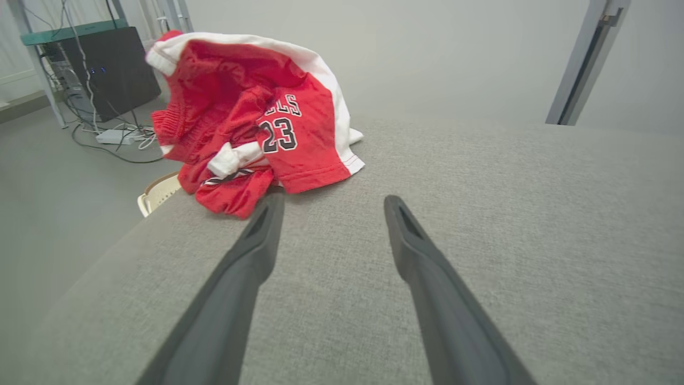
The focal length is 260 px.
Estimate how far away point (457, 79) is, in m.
0.644
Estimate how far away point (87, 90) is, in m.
1.161
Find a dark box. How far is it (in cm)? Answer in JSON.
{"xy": [101, 70], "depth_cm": 118.3}
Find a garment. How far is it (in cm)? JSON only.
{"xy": [256, 123], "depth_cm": 24.5}
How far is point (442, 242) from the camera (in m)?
0.205
